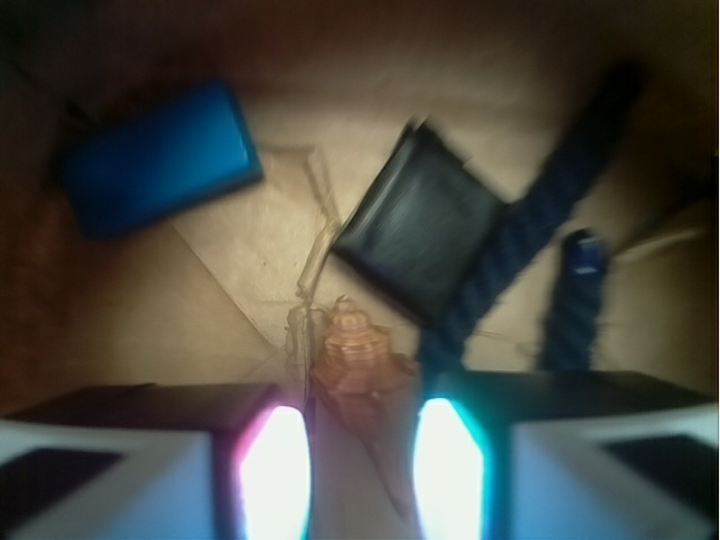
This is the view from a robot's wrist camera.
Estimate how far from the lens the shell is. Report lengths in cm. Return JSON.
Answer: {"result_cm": 11}
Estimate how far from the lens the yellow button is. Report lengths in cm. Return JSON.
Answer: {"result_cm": null}
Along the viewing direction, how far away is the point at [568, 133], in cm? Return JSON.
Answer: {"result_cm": 13}
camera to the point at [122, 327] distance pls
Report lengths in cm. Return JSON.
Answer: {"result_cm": 13}
